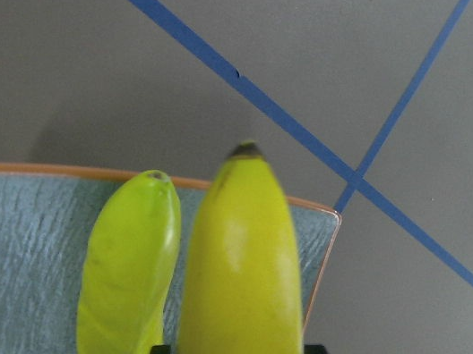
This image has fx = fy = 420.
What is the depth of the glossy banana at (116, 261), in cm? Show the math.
Physical size ≈ 3.5 cm
Endpoints: (86, 256), (173, 271)
Size in the image = √((173 − 86)² + (271 − 256)²) = 88 px
Distance = focal length × physical size / size in the image = 420 × 3.5 / 88 = 16.7 cm
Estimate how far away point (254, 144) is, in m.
0.266
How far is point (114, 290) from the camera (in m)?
0.161
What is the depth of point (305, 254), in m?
0.228
